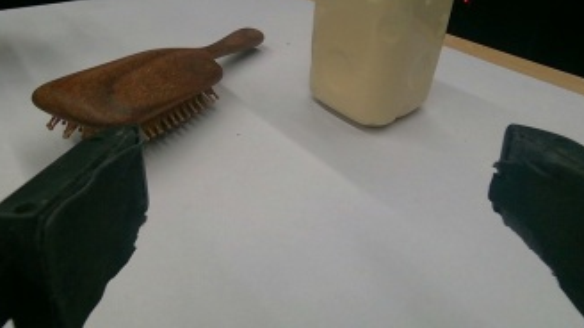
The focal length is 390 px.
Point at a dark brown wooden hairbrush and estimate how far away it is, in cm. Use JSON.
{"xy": [148, 90], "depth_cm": 25.4}
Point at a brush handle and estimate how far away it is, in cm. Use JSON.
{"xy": [246, 38], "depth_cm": 39.6}
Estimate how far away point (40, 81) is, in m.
0.350
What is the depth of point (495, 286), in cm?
19.0
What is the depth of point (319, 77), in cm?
31.4
